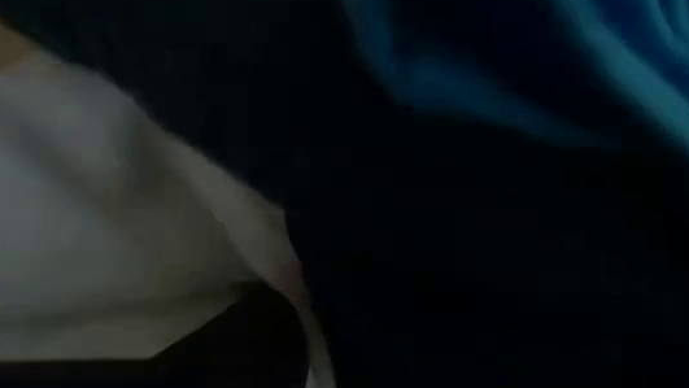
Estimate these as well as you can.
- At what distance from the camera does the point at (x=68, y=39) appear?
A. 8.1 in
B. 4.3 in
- B. 4.3 in
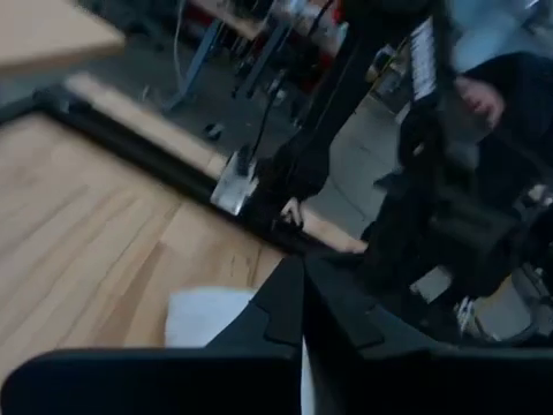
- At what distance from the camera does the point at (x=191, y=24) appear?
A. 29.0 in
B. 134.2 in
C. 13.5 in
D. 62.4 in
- B. 134.2 in
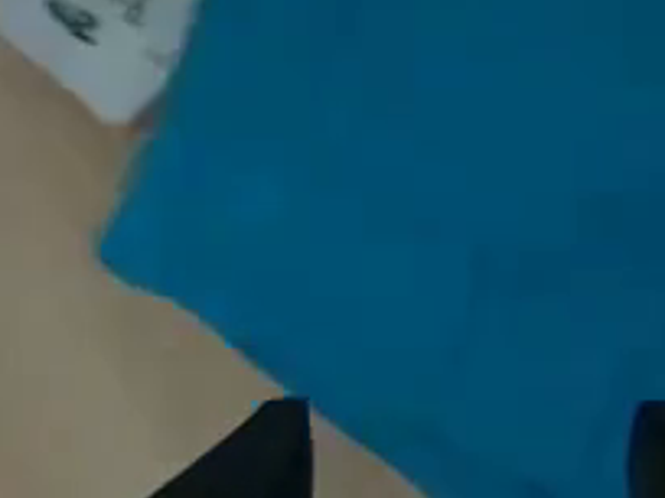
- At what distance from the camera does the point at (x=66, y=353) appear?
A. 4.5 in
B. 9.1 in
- B. 9.1 in
